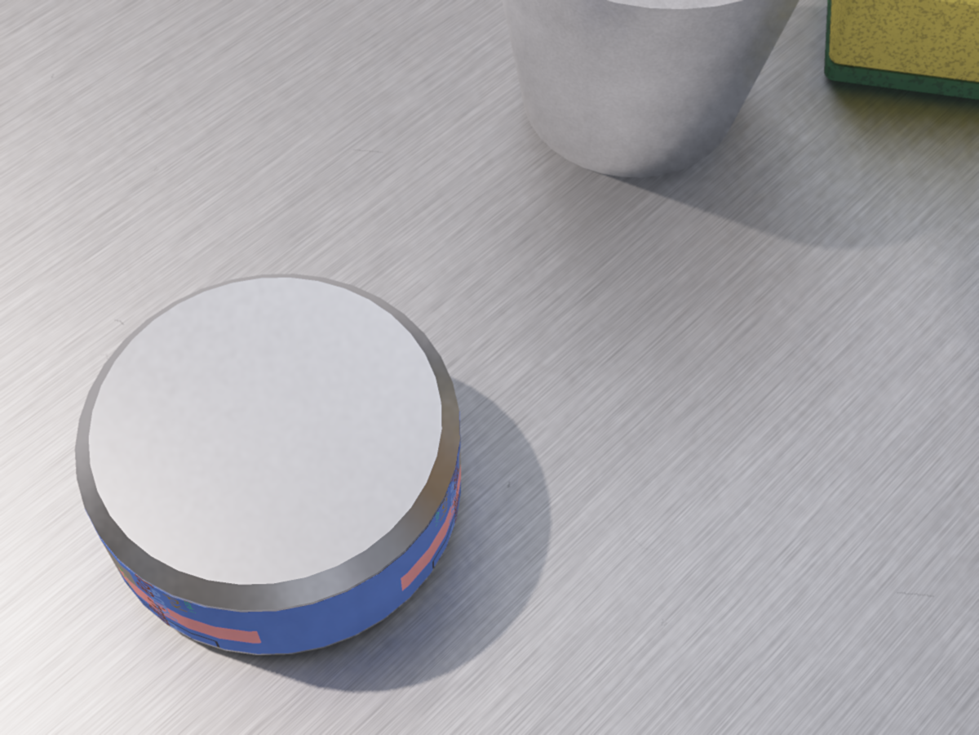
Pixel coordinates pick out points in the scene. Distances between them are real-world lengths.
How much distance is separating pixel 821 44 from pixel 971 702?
0.666 ft

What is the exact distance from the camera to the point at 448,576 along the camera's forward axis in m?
0.308

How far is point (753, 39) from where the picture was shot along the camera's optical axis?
32.3 cm

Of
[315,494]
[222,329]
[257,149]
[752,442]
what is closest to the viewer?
[315,494]

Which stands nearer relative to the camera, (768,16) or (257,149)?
(768,16)

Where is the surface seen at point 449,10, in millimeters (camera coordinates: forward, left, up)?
(407, 12, 110)

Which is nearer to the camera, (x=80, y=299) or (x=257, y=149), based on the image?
(x=80, y=299)

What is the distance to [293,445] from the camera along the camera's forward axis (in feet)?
0.940

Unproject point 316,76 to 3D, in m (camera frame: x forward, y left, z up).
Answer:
(0.391, 0.051, 0.086)

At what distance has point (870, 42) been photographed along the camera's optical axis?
14.84 inches

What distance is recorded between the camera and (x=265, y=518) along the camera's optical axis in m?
0.277

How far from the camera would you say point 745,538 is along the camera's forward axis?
0.314m

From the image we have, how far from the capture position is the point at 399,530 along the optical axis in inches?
10.92

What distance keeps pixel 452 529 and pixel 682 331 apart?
0.276 feet

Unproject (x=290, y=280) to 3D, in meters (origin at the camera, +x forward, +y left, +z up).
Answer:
(0.309, 0.047, 0.020)

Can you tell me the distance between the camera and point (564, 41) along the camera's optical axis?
325 mm

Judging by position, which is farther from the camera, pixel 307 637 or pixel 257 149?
pixel 257 149

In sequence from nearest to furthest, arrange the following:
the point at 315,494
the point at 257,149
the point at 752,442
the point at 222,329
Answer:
the point at 315,494 → the point at 222,329 → the point at 752,442 → the point at 257,149

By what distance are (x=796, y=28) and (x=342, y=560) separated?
0.759 feet

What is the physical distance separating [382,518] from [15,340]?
0.409 ft

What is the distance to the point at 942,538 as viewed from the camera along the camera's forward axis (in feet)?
1.034

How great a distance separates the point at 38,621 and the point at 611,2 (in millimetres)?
193

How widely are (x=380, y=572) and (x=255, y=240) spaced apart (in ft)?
0.395
